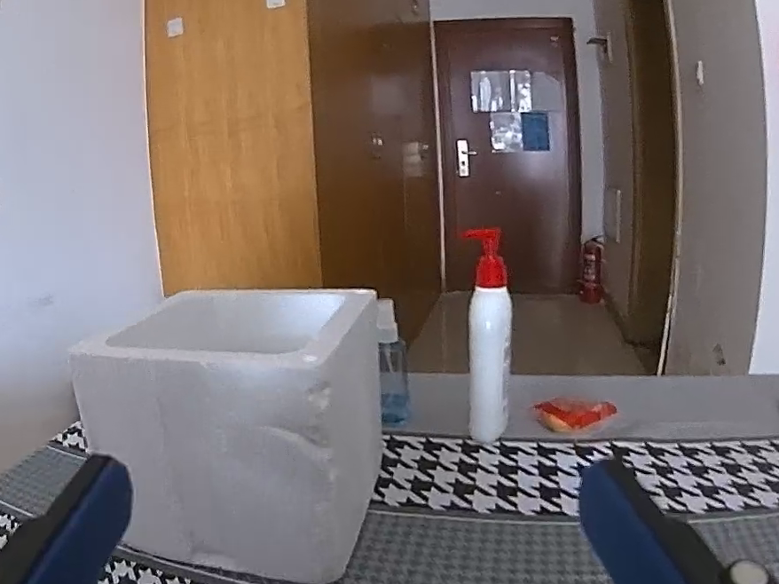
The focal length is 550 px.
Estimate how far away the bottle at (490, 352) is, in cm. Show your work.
Physical size ~ 20.0 cm
Edges: (486, 228), (493, 442)
Size in the image = sqrt((493 - 486)**2 + (442 - 228)**2) = 214 px
Distance from the camera = focal length * physical size / size in the image = 550 * 20.0 / 214 = 51.4 cm
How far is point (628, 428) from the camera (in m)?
0.487
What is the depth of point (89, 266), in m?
1.440
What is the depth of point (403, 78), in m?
2.675
